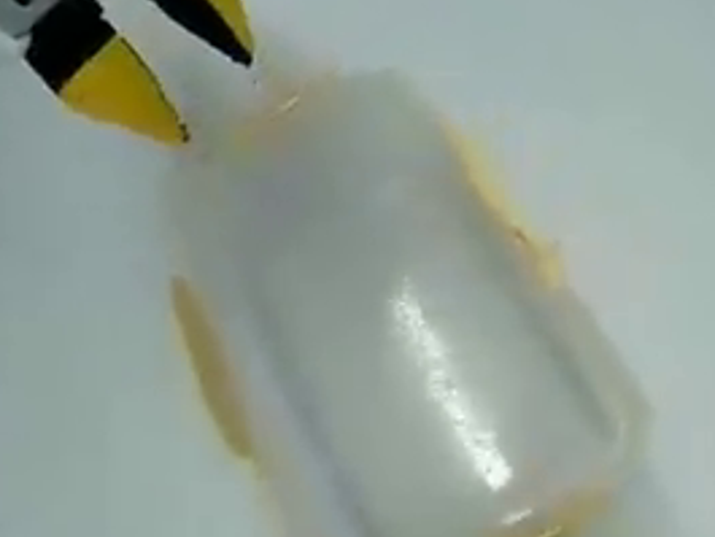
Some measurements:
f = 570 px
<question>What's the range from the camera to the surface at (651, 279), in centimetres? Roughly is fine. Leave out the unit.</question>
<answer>22</answer>
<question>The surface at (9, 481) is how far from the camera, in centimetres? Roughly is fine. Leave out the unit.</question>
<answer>28</answer>
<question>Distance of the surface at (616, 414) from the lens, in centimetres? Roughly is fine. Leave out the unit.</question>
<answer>20</answer>
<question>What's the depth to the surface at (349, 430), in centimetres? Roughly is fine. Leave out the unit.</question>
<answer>23</answer>
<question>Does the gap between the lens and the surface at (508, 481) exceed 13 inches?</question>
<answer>No</answer>
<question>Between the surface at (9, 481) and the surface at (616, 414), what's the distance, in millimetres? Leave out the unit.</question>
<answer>336</answer>
